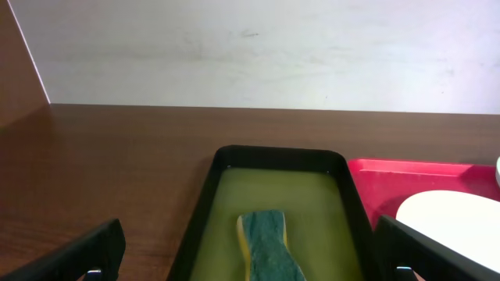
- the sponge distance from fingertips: 157mm.
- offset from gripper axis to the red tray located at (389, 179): 210mm to the right / 149mm down.
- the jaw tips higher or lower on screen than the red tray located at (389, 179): Lower.
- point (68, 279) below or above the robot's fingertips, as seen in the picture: Below.
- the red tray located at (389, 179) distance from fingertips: 357mm.
